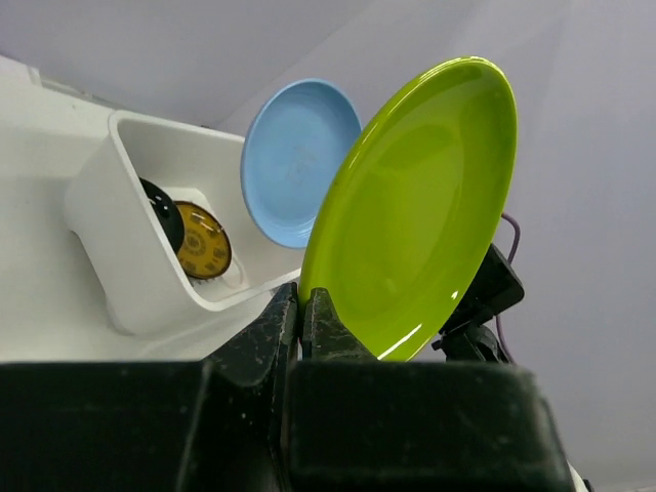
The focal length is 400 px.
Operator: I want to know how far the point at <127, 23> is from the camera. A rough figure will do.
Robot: approximately 64 centimeters
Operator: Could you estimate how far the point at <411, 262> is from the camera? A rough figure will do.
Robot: approximately 20 centimeters
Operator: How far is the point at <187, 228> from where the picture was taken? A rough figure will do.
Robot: approximately 70 centimeters
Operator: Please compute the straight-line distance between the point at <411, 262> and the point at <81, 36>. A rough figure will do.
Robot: approximately 69 centimeters
